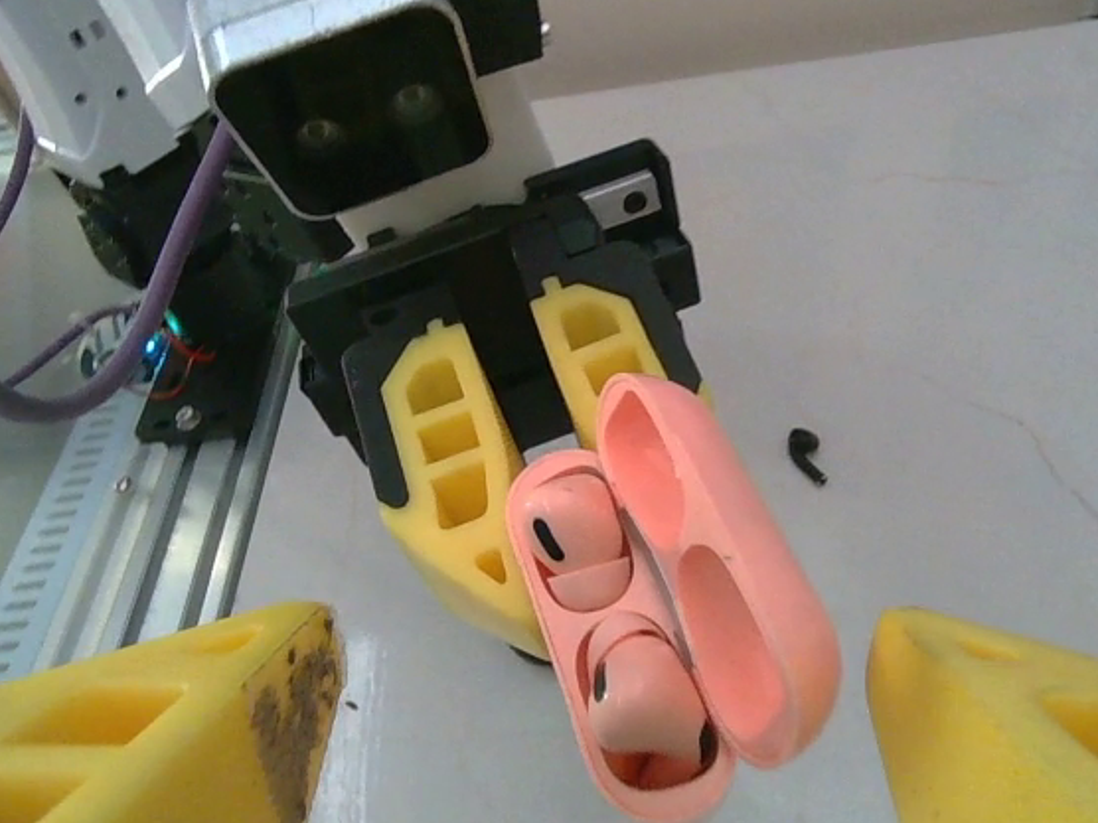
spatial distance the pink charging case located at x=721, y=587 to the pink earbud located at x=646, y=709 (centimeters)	2
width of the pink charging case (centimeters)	4
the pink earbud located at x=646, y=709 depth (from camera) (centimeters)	10
